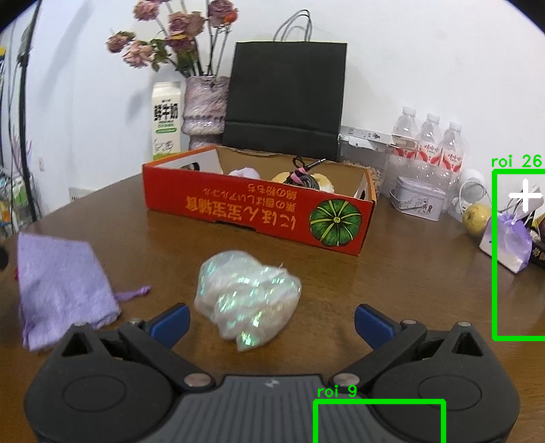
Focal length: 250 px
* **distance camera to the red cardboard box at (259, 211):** 30 cm
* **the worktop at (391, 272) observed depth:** 27 cm
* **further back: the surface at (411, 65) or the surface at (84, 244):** The surface at (411, 65)
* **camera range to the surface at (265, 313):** 13 cm
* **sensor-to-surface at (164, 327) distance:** 10 cm
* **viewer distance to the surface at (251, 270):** 16 cm
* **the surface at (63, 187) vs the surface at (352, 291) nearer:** The surface at (352, 291)
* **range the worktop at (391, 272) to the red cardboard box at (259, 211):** 17 cm
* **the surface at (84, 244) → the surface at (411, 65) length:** 72 cm
